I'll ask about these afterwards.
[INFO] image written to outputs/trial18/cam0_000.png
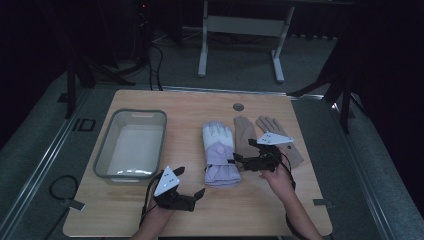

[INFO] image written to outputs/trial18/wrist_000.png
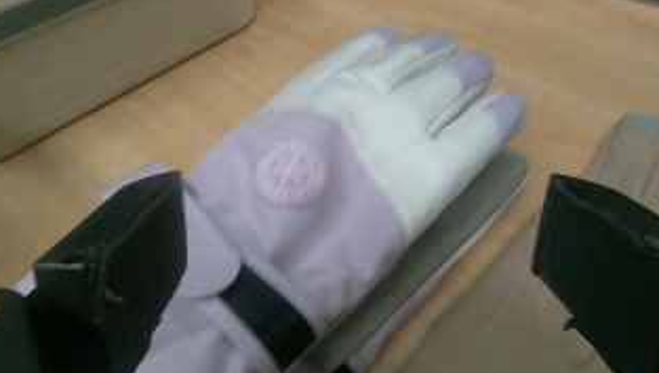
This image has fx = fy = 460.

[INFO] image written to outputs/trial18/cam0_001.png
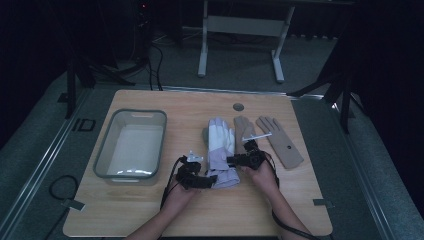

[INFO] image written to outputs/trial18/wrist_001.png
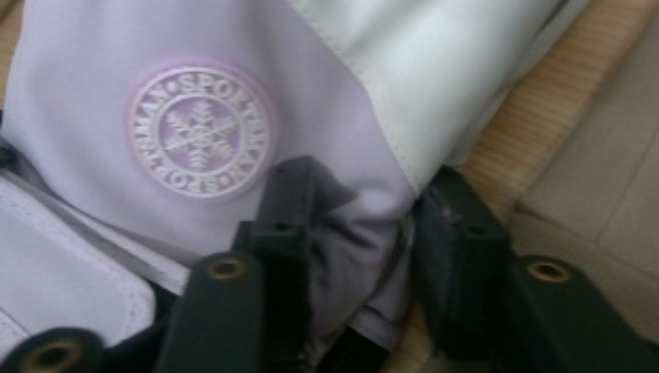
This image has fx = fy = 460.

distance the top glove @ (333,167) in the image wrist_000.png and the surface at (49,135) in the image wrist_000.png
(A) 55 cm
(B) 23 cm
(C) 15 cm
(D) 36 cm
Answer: (B) 23 cm
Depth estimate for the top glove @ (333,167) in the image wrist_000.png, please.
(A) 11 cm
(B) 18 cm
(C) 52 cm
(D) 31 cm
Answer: (B) 18 cm
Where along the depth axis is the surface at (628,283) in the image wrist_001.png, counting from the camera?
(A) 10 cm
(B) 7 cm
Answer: (A) 10 cm
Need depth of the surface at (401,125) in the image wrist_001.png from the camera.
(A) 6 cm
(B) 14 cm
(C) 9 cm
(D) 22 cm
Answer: (C) 9 cm
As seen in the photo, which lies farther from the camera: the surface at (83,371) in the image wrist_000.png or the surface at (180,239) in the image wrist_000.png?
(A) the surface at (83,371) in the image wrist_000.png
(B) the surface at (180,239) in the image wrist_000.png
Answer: (B) the surface at (180,239) in the image wrist_000.png
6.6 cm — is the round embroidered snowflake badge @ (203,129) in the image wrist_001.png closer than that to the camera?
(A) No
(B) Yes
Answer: (A) No
